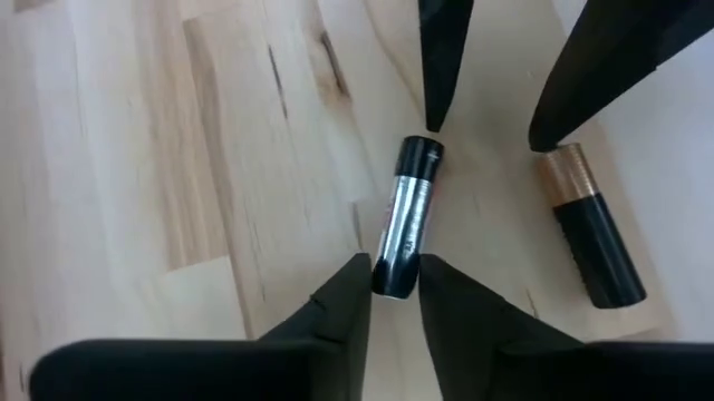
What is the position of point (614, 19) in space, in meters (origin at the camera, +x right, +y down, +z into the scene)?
(0.058, -0.042, 0.081)

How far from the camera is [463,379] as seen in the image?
67mm

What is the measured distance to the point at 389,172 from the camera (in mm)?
122

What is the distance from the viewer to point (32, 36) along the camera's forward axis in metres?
0.141

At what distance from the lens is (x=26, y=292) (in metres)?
0.127

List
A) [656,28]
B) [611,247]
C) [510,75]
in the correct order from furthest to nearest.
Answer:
[510,75]
[611,247]
[656,28]

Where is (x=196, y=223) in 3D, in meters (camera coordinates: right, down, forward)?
(-0.057, 0.007, 0.125)

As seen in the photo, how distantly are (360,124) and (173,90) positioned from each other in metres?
0.071

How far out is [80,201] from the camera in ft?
0.426

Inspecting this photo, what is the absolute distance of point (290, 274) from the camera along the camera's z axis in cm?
12.0

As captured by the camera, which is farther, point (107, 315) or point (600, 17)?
point (107, 315)

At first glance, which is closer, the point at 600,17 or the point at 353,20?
the point at 600,17

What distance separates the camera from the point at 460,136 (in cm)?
12.1

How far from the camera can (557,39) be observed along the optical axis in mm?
123

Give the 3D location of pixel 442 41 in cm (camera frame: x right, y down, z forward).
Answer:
(2.0, -3.9, 8.6)

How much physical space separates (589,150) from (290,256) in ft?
0.341

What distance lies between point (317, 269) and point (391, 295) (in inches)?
1.08

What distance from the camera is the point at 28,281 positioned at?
0.127 m

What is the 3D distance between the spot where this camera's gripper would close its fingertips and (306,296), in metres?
0.031

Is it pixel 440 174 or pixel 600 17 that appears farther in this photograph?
pixel 440 174

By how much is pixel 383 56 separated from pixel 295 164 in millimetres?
49

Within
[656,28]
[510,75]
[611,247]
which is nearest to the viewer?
[656,28]

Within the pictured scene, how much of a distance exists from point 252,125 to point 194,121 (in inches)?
0.86

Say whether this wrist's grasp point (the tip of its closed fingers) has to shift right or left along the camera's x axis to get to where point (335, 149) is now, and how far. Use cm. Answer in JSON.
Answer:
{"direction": "left", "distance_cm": 1.9}

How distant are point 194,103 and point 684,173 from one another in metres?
0.166

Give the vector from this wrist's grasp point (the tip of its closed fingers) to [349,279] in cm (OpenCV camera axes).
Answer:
(-1.3, -0.2, -2.7)

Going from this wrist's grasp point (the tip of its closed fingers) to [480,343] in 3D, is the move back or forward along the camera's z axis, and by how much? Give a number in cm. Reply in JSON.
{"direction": "back", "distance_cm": 5.0}
